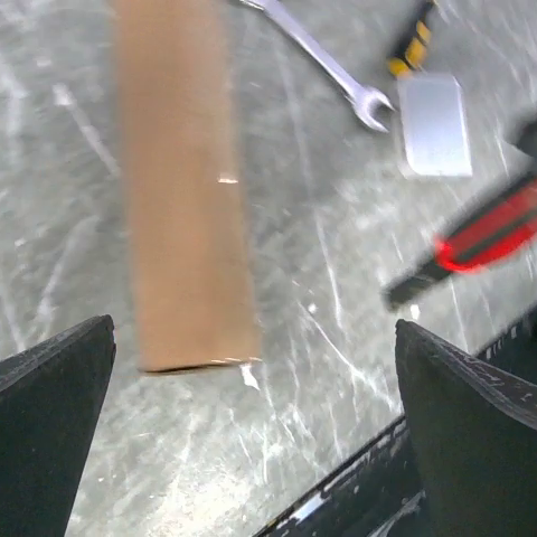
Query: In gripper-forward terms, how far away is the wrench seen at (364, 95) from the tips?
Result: 14.6 inches
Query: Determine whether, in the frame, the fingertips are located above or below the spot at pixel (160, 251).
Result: below
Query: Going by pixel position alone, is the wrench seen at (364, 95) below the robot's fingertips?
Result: no
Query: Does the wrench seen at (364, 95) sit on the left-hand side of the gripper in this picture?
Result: no
